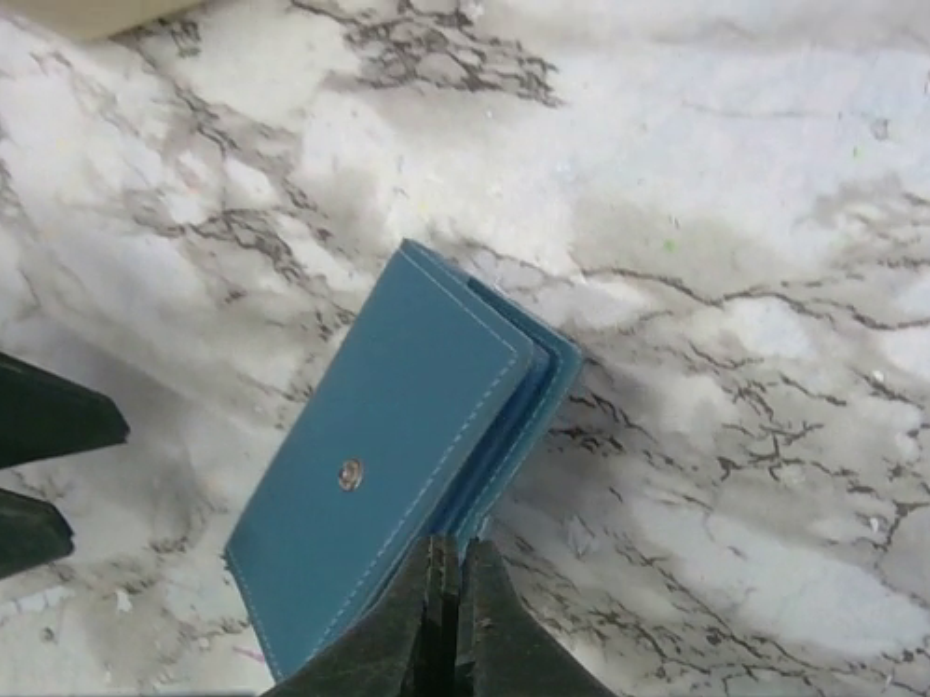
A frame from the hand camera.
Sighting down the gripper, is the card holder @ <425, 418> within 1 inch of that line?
yep
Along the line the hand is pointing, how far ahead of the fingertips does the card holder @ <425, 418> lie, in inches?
1.7 inches
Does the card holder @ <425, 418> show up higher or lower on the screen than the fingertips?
higher
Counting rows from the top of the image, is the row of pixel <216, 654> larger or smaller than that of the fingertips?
larger
